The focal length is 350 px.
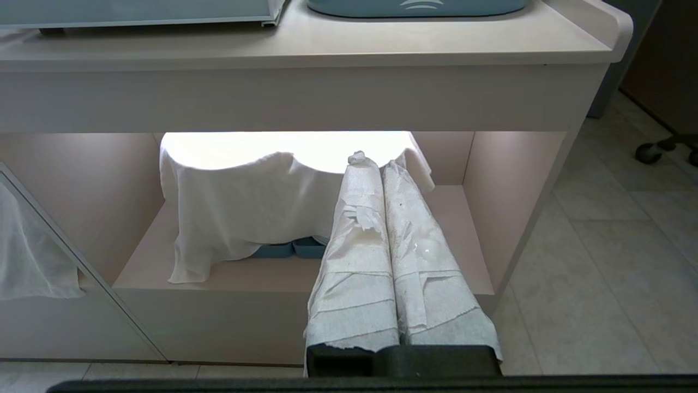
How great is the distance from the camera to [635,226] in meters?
1.357

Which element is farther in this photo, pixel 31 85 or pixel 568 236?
pixel 568 236

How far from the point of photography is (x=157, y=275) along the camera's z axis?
0.793 metres

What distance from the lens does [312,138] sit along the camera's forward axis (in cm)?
70.3

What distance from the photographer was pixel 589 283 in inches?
47.13

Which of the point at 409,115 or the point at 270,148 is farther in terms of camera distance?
the point at 270,148

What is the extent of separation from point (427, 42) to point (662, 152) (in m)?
1.728

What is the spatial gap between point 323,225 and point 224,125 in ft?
1.058

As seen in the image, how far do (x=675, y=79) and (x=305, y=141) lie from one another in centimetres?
201.2

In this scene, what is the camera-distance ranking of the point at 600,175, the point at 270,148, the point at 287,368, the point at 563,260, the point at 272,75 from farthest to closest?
the point at 600,175 → the point at 563,260 → the point at 287,368 → the point at 270,148 → the point at 272,75

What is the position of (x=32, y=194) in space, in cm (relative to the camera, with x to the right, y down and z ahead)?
(-54.1, -0.3, 60.2)

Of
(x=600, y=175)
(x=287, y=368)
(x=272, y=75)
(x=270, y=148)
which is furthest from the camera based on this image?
(x=600, y=175)

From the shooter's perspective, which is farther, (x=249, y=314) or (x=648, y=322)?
(x=648, y=322)

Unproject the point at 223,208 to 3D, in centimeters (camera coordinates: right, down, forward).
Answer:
(-26.0, 2.5, 72.2)

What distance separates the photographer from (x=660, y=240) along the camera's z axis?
1.309 m

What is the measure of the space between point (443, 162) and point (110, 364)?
112.7 cm

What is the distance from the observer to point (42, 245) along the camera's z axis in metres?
0.754

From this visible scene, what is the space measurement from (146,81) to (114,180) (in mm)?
444

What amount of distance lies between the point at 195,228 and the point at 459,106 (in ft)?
1.917

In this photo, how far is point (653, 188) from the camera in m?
1.496

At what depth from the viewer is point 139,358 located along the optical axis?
1.009 meters

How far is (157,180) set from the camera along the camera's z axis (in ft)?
3.068

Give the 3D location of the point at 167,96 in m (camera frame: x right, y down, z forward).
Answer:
(-0.239, -0.129, 0.460)
